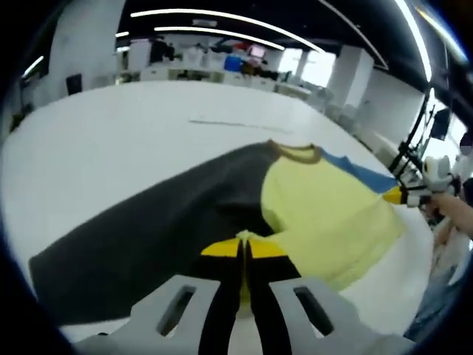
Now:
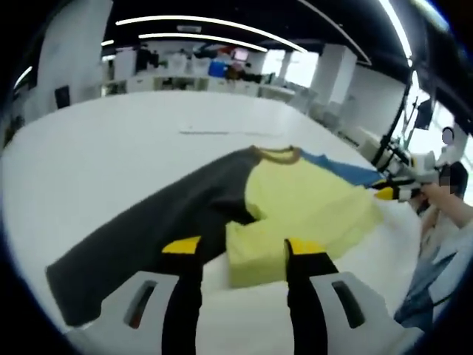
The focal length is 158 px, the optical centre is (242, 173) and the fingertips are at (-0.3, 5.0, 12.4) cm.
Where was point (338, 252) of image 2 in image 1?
[361, 270]
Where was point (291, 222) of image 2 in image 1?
[314, 234]
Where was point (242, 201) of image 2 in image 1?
[258, 203]
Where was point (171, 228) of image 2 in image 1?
[173, 223]
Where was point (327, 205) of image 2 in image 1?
[352, 214]
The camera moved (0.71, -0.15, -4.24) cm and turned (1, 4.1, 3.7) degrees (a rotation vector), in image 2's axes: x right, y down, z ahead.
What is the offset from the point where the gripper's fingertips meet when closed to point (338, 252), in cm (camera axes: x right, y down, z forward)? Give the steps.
Same point in image 1: (361, 270)
Lens distortion: too large to triangulate
Depth by eye ≈ 18.0 cm
Right of the camera ≈ 14.4 cm
Down from the camera ≈ 11.8 cm
From the fingertips = (right, down, depth) - fingertips = (14.4, 11.8, 18.0) - (-0.3, 5.0, 12.4) = (14.7, 6.8, 5.6) cm
Would the fingertips close on that exact spot? no
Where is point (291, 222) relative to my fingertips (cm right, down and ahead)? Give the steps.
Same point in image 1: (314, 234)
Lens distortion: too large to triangulate
Depth by eye ≈ 20.4 cm
Right of the camera ≈ 6.8 cm
Down from the camera ≈ 6.9 cm
From the fingertips = (right, down, depth) - fingertips = (6.8, 6.9, 20.4) - (-0.3, 5.0, 12.4) = (7.1, 1.9, 8.0) cm
Would the fingertips close on that exact spot? no
